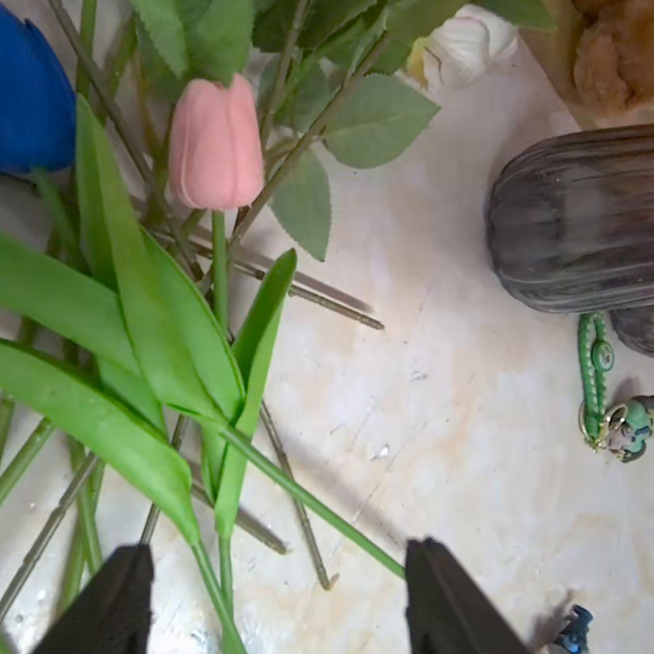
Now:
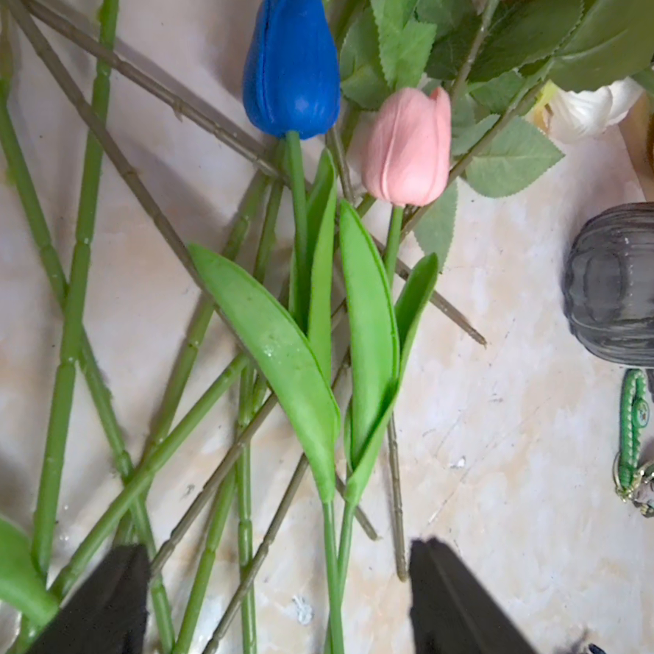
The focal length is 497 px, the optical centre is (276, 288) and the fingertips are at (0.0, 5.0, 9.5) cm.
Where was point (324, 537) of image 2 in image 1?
[201, 570]
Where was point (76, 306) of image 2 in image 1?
out of view
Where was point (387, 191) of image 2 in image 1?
[191, 200]
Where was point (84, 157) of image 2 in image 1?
out of view
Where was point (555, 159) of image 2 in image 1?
[432, 113]
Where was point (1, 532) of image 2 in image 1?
out of view
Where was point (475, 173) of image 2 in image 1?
[343, 147]
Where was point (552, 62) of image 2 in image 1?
[387, 10]
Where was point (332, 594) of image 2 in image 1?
[225, 624]
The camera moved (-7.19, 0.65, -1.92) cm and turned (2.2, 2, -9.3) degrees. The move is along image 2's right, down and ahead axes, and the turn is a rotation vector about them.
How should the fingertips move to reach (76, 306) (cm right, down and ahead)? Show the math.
Match in image 1: out of view, so can't triangulate
Depth ≈ 15.1 cm
Right of the camera = (x − centre x) × depth / focal length = (76 − 276) × 15.1 / 497 = -6.1 cm
Down from the camera = (y − centre y) × depth / focal length = (306 − 288) × 15.1 / 497 = 0.5 cm
Offset = (right, down, depth) − fingertips = (-6.1, 0.5, 15.1) − (0.0, 5.0, 9.5) = (-6.1, -4.5, 5.6) cm
Would closing now pinch that exact spot? no
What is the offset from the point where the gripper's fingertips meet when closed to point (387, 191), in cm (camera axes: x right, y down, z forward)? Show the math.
Match in image 1: (191, 200)
Lens distortion: small
With the camera's turn undone = (191, 200) rotated by (-2.2, -2, 9.3) degrees = (188, 205)
Parallax in x = 188 − 387 = -199 px
Pixels from centre = 188 − 276 = -88 px
Depth = (focal length × move right − pixels from centre × move ahead) / parallax = (497 × (-7.19) − (-88) × (-1.92)) / (-199) = (-3573.43 − 168.96) / (-199) = -3742.39 / (-199) = 18.8 cm
Right of the camera ≈ 4.2 cm
Down from the camera ≈ -3.4 cm
Offset = (right, down, depth) − fingertips = (4.2, -3.4, 18.8) − (0.0, 5.0, 9.5) = (4.2, -8.4, 9.3) cm
Would closing now pinch that exact spot? no
